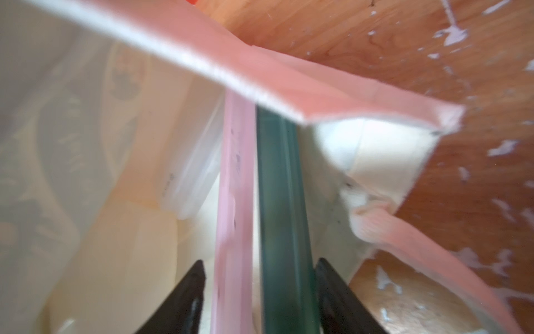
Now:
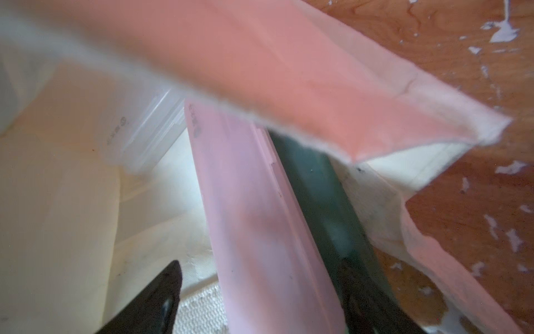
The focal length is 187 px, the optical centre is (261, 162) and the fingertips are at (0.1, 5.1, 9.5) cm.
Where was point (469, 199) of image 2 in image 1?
[473, 187]
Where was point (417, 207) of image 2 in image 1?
[424, 206]
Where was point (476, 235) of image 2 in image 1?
[490, 221]
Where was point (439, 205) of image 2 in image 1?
[445, 199]
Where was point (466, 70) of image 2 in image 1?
[431, 73]
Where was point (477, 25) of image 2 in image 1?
[430, 35]
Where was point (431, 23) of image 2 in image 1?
[391, 45]
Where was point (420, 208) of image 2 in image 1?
[428, 205]
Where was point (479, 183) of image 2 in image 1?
[477, 169]
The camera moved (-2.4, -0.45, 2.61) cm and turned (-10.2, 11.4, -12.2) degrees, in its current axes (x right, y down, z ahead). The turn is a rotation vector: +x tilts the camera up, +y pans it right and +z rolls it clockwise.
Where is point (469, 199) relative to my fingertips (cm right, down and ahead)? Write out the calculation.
Match in image 1: (473, 187)
Lens distortion: small
Without the rotation = (473, 187) rotated by (10.2, -11.4, 12.2) degrees = (395, 185)
Parallax in x = 395 − 469 = -74 px
Pixels from centre = 395 − 261 = 134 px
Depth = (focal length × move right − pixels from centre × move ahead) ÷ parallax = (187 × (-2.4) − 134 × 2.61) ÷ (-74) = (-448.8 − 349.74) ÷ (-74) = -798.54 ÷ (-74) = 10.8 cm
Right of the camera ≈ 12.1 cm
Down from the camera ≈ 2.0 cm
From the fingertips = (right, down, depth) − fingertips = (12.1, 2.0, 10.8) − (0.1, 5.1, 9.5) = (12.0, -3.1, 1.3) cm
Between the fingers? no
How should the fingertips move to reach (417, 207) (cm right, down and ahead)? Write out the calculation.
Match in image 1: (424, 206)
Lens distortion: small
Without the rotation = (424, 206) rotated by (10.2, -11.4, 12.2) degrees = (356, 193)
Parallax in x = 356 − 417 = -61 px
Pixels from centre = 356 − 261 = 95 px
Depth = (focal length × move right − pixels from centre × move ahead) ÷ parallax = (187 × (-2.4) − 95 × 2.61) ÷ (-61) = (-448.8 − 247.95) ÷ (-61) = -696.75 ÷ (-61) = 11.4 cm
Right of the camera ≈ 9.6 cm
Down from the camera ≈ 2.6 cm
From the fingertips = (right, down, depth) − fingertips = (9.6, 2.6, 11.4) − (0.1, 5.1, 9.5) = (9.5, -2.5, 1.9) cm
Between the fingers? no
